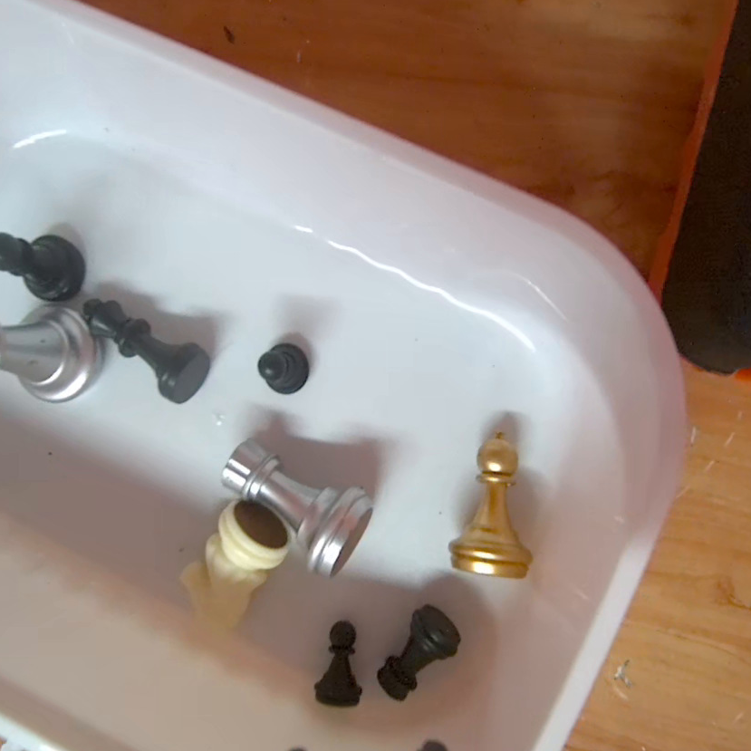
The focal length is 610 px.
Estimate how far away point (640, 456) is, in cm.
14.4
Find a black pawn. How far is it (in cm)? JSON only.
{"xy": [430, 644], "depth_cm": 19.6}
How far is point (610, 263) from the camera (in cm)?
13.5
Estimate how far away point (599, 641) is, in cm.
13.8
